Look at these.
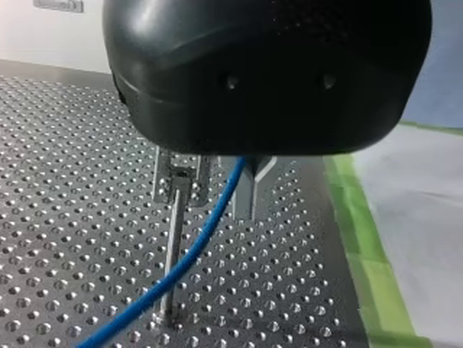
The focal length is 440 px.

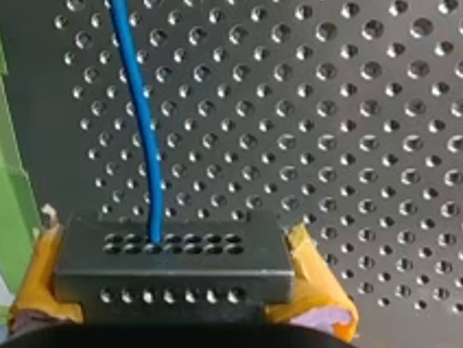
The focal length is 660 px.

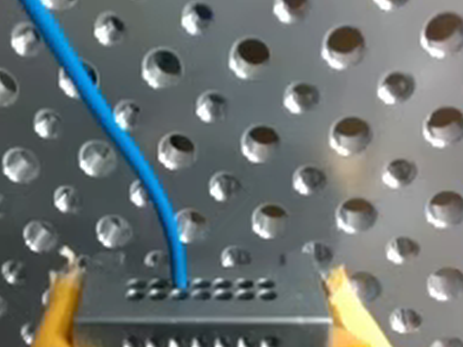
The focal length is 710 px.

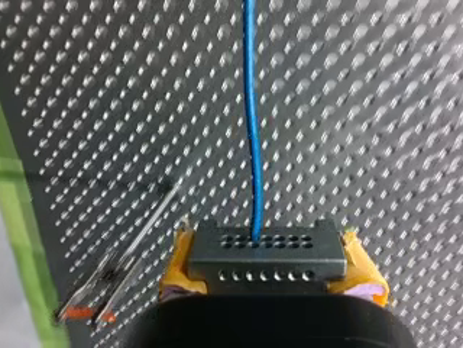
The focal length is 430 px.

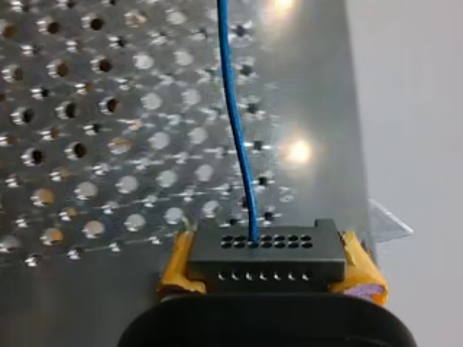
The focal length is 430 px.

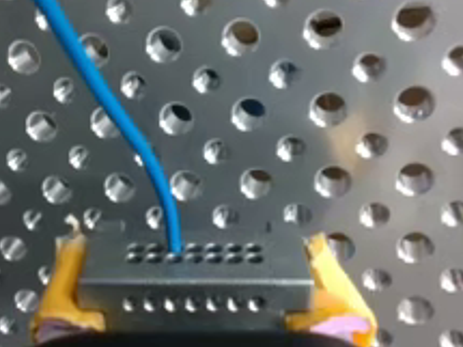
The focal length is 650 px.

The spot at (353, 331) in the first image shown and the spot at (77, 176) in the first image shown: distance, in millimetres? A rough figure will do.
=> Approximately 297 millimetres.
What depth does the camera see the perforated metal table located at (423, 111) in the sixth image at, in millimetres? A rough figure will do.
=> Around 164 millimetres.
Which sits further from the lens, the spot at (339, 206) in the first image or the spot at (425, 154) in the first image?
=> Farther: the spot at (425, 154) in the first image
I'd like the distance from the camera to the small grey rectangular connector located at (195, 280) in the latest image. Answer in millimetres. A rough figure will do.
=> It's about 113 millimetres away.
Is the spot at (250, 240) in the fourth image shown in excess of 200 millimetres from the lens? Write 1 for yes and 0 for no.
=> 0
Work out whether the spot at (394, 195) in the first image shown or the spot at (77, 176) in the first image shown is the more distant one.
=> The more distant is the spot at (394, 195) in the first image shown.
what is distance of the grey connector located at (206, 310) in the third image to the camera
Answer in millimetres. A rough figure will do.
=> The camera is 114 millimetres from the grey connector located at (206, 310) in the third image.
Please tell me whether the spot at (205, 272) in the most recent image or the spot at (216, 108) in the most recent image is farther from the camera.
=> That's the spot at (216, 108) in the most recent image.
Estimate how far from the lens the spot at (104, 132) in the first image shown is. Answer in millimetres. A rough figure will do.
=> Maybe 531 millimetres.
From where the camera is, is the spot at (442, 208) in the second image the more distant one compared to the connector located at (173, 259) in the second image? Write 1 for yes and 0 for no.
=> 1
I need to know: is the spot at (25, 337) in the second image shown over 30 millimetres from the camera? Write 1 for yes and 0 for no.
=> 1
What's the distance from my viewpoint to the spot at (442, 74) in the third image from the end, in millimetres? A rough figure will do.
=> I'd estimate 306 millimetres.
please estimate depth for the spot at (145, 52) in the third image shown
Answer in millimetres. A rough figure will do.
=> Roughly 159 millimetres from the viewpoint.
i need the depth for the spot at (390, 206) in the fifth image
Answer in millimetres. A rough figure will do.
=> About 271 millimetres from the camera.
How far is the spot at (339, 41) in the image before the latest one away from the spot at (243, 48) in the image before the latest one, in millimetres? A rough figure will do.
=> Estimated: 54 millimetres.
